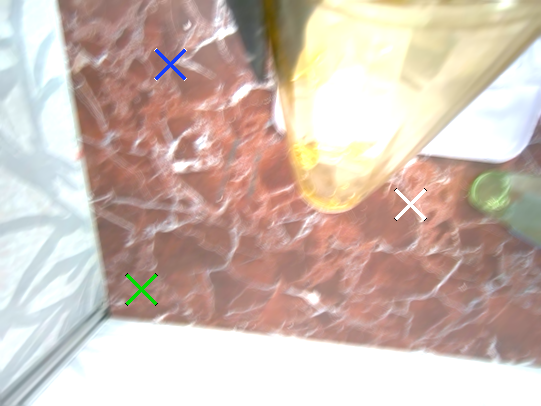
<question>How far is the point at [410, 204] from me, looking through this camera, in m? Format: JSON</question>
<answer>{"answer_m": 0.385}</answer>
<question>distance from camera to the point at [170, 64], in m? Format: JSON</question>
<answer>{"answer_m": 0.358}</answer>
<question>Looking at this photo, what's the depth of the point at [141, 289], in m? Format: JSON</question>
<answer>{"answer_m": 0.488}</answer>
